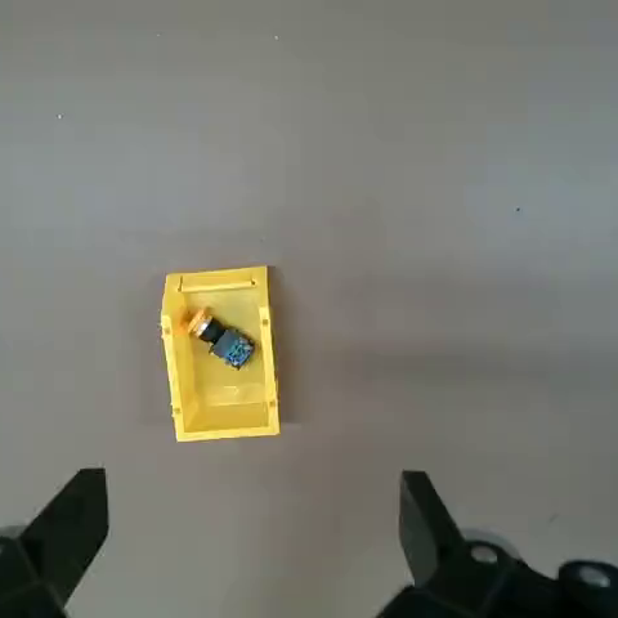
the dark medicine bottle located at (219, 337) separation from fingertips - 17.0 inches.
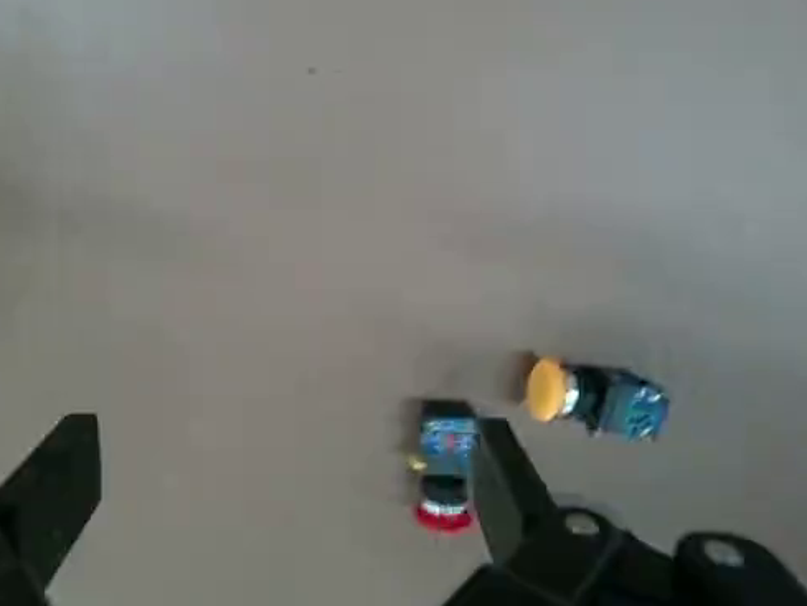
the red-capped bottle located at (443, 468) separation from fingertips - 11.3 inches.
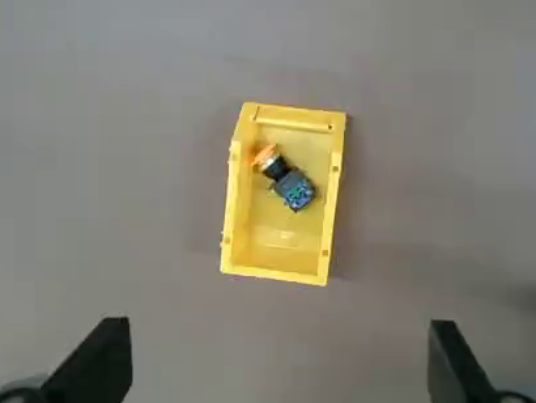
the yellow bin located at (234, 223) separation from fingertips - 15.3 inches.
